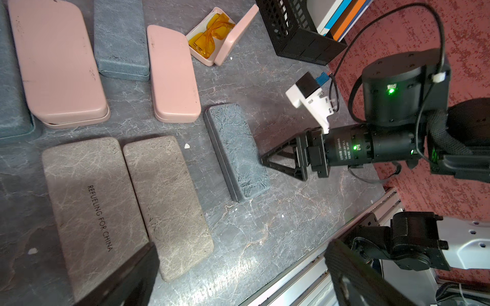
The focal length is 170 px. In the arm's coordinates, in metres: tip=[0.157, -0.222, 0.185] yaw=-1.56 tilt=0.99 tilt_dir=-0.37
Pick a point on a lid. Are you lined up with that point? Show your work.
Lid: at (235, 34)
Where the gripper would land if lowered vertically: (184, 240)
Gap right in the picture ≈ 0.036 m
Gap up in the picture ≈ 0.316 m
Picture right, in the arm's axes = (cos(yaw), sin(yaw)) = (cos(-1.56), sin(-1.56)) = (0.011, -1.000)
Picture up, in the arm's axes = (-sin(yaw), cos(yaw)) = (1.000, 0.011)
Move = gap right · picture right + gap up · picture up = 0.036 · (0.011, -1.000) + 0.316 · (1.000, 0.011) = (0.316, -0.033) m
New position = tip + move = (0.157, -0.222) + (0.316, -0.033) = (0.473, -0.255) m
Distance to move = √(0.316² + (-0.033)²) = 0.318 m
Lined up (within 0.02 m)? 0.318 ≥ 0.02, so no
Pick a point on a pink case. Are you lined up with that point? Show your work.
Pink case: at (174, 85)
Where the gripper would land if lowered vertically: (184, 240)
Gap right in the picture ≈ -0.044 m
Gap up in the picture ≈ 0.209 m
Picture right, in the arm's axes = (cos(yaw), sin(yaw)) = (cos(-1.56), sin(-1.56)) = (0.011, -1.000)
Picture up, in the arm's axes = (-sin(yaw), cos(yaw)) = (1.000, 0.011)
Move = gap right · picture right + gap up · picture up = -0.044 · (0.011, -1.000) + 0.209 · (1.000, 0.011) = (0.209, 0.046) m
New position = tip + move = (0.157, -0.222) + (0.209, 0.046) = (0.366, -0.176) m
Distance to move = √(0.209² + 0.046²) = 0.214 m
Lined up (within 0.02 m)? 0.214 ≥ 0.02, so no
